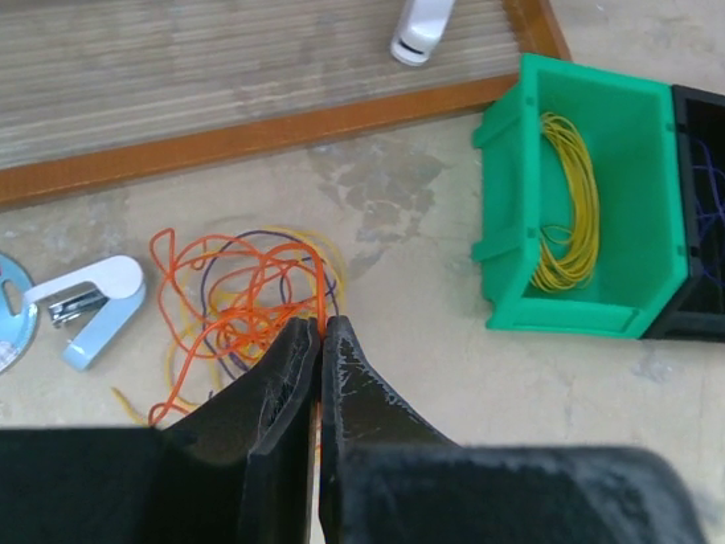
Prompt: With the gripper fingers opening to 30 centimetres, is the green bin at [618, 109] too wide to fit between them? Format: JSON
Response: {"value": false}

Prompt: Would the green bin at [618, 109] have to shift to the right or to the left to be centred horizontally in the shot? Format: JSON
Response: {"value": "left"}

